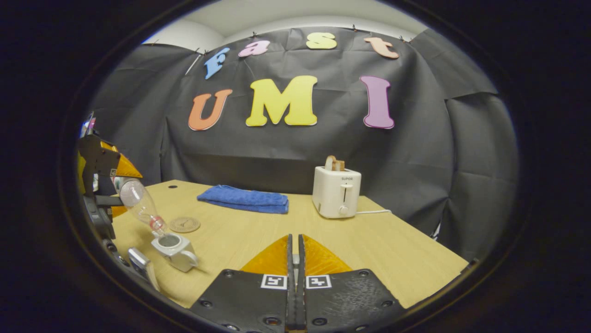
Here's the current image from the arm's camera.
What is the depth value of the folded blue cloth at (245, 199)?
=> around 0.496 metres
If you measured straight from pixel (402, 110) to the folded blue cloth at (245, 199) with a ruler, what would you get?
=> around 0.788 metres
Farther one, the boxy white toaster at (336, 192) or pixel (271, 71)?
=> pixel (271, 71)
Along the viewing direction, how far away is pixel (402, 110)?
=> around 0.495 metres
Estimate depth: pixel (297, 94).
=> around 0.615 metres
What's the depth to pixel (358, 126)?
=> around 0.565 metres
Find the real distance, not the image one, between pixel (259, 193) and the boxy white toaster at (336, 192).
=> around 0.319 metres
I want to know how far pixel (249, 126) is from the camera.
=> around 0.665 metres
